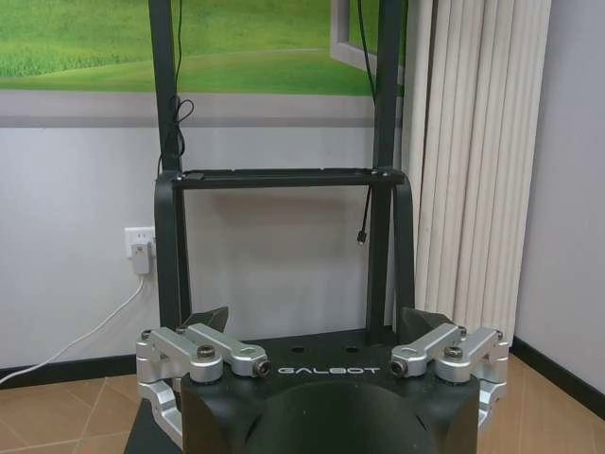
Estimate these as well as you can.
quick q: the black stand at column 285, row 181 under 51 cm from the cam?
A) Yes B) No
B)
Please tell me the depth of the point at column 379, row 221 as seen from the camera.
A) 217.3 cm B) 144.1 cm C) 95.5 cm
C)
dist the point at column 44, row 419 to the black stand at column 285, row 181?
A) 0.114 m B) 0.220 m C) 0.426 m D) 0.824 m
D)
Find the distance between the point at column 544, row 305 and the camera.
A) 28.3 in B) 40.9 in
B)
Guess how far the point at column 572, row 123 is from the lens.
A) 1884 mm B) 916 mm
B)
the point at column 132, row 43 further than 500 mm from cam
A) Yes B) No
A)
